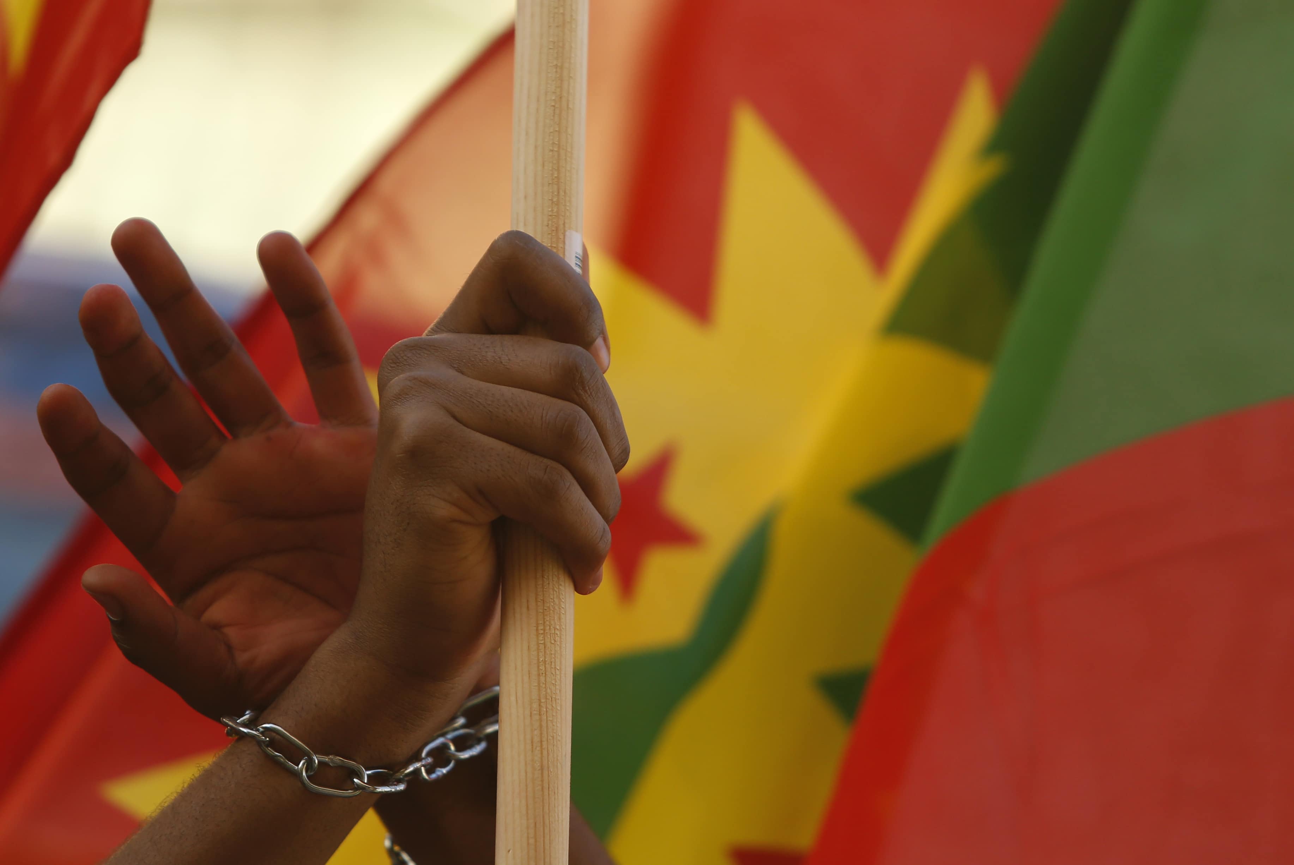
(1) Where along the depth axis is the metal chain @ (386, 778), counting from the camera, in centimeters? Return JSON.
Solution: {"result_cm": 49.5}
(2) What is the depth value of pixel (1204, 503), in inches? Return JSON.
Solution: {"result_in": 24.1}
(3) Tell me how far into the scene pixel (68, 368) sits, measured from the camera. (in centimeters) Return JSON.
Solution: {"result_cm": 69.4}
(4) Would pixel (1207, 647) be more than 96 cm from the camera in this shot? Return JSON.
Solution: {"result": false}
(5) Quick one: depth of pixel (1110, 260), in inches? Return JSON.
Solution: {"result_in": 26.0}
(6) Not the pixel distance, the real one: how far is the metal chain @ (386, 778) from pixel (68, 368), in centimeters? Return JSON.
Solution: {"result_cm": 31.0}
